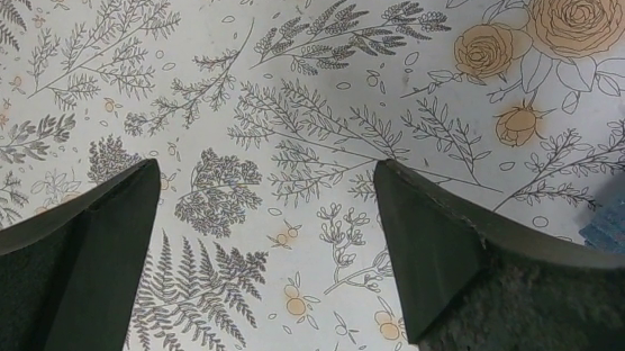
Q1. lateral delta fingertips to the blue cloth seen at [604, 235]
A1. 5.5 inches right.

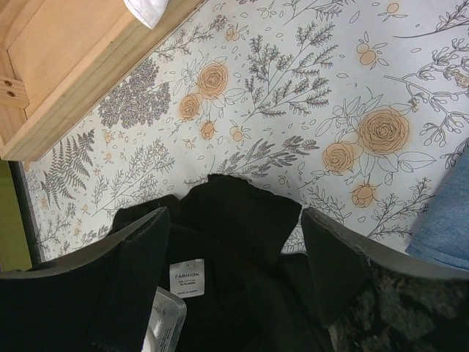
Q2. lateral delta fingertips to the label
A2. 1.8 inches left.

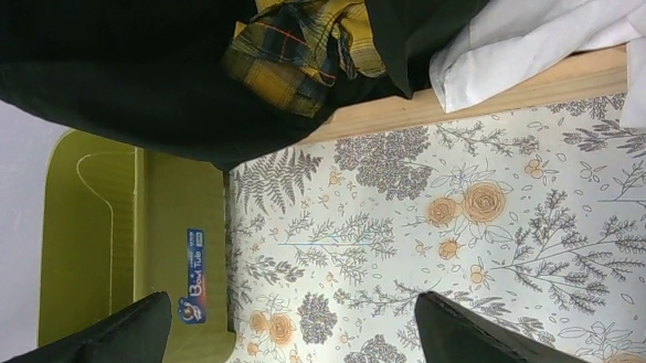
Q3. lateral delta fingertips to the small blue label
A3. 5.1 inches left.

